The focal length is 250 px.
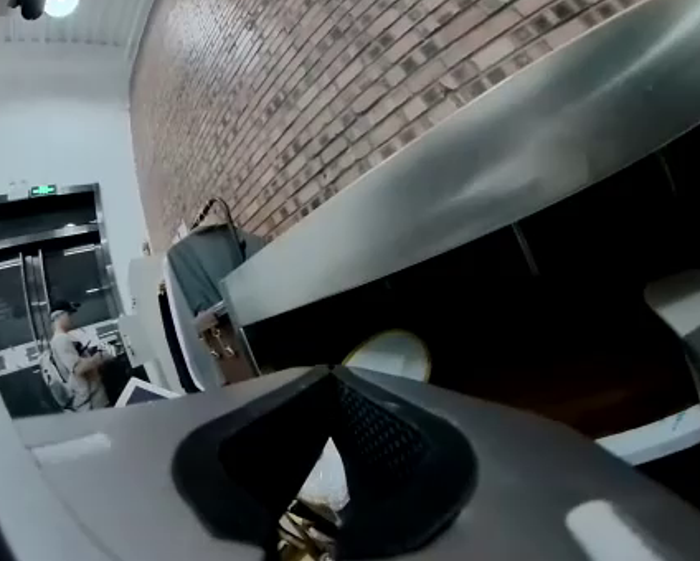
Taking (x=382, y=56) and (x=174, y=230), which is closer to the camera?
(x=382, y=56)

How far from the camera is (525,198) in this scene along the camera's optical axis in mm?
127

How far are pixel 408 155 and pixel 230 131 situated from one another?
1.317 meters

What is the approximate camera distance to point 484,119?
12.5 centimetres

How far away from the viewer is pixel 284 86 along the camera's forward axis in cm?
79.9

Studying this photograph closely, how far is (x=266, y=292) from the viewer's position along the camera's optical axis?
11.88 inches

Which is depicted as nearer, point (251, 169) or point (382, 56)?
point (382, 56)

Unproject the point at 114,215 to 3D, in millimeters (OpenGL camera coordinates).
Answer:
(-2920, 714, -2300)

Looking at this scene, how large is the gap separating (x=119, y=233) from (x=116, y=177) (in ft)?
2.692

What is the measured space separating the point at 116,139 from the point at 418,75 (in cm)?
415.6

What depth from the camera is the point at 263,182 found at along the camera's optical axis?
1.020 metres

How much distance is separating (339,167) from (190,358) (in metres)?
0.806

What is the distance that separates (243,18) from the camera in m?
0.798

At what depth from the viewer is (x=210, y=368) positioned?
71.2 centimetres

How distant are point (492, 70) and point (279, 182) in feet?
2.762

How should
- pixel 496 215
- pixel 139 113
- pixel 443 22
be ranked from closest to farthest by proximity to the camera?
pixel 496 215 → pixel 443 22 → pixel 139 113

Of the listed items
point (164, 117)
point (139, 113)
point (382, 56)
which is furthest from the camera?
point (139, 113)

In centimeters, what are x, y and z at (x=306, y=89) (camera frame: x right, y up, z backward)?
(-15.8, 69.9, -75.1)

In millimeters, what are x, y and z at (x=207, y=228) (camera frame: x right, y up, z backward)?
(-560, 193, -876)

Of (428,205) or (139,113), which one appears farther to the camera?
(139,113)

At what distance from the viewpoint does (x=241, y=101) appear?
3.157 feet

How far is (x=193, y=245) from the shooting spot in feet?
2.707

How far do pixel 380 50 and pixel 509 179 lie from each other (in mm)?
762
